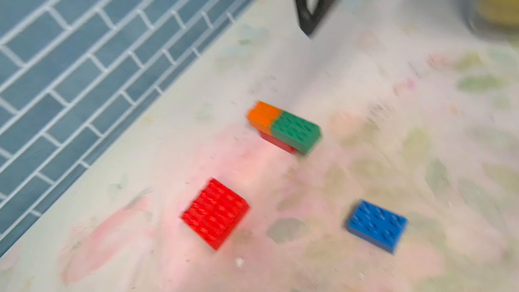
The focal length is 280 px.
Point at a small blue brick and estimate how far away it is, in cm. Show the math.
Pixel: (376, 225)
Edge pixels: (368, 241), (383, 209)
Size in pixels = sqrt((383 - 368)**2 + (241 - 209)**2) = 35 px
True size ~ 3.4 cm
Distance = focal length * true size / size in pixels = 280 * 3.4 / 35 = 27.2 cm
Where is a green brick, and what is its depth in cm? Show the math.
Pixel: (292, 130)
Edge pixels: (275, 120), (315, 142)
Size in pixels = sqrt((315 - 275)**2 + (142 - 120)**2) = 46 px
True size ~ 6.0 cm
Distance = focal length * true size / size in pixels = 280 * 6.0 / 46 = 36.5 cm
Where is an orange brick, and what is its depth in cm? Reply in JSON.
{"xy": [262, 114], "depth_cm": 38.2}
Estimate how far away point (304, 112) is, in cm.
41.4
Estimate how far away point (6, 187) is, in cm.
48.7
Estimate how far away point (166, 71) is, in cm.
60.7
